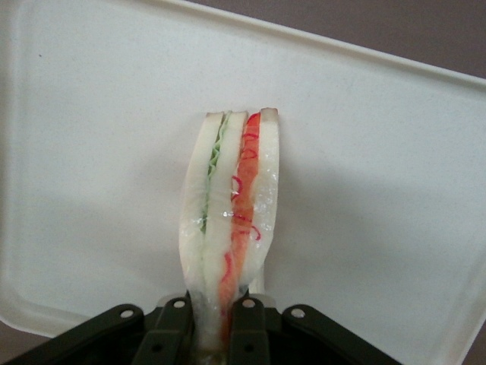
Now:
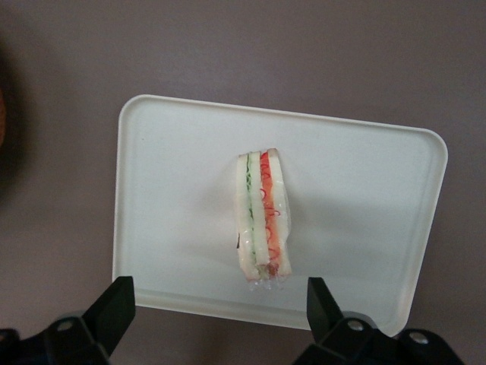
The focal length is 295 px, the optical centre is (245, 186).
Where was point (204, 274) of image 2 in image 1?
[136, 293]
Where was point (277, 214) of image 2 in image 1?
[260, 219]
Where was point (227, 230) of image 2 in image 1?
[177, 229]
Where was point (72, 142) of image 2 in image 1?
out of view
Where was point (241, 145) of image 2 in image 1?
[214, 88]
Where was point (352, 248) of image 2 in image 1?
[376, 282]
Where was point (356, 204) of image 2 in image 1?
[395, 213]
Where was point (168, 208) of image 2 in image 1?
[83, 183]
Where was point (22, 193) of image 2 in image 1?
out of view
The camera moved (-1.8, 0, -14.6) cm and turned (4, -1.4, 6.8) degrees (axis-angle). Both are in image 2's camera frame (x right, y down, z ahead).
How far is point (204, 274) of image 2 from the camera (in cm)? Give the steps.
In image 1: (136, 293)
Lens distortion: small
Without the rotation = (136, 293) rotated by (-4, 1.4, -6.8) degrees = (156, 328)
Shift in y = 328 - 274 = 54 px
Pixels from centre = 328 - 186 = 142 px
Depth = (focal length * move down - pixels from centre * move ahead) / shift = (295 * 0 - 142 * (-14.6)) / 54 = (0 - (-2073.2)) / 54 = 2073.2 / 54 = 38.4 cm
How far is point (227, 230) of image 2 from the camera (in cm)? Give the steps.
In image 1: (177, 229)
Lens distortion: small
Without the rotation = (177, 229) rotated by (-4, 1.4, -6.8) degrees = (190, 257)
Shift in x = 190 - 227 = -37 px
Pixels from centre = 190 - 245 = -55 px
Depth = (focal length * move right - pixels from centre * move ahead) / shift = (295 * (-1.8) - (-55) * (-14.6)) / (-37) = (-531 - 803) / (-37) = -1334 / (-37) = 36.1 cm
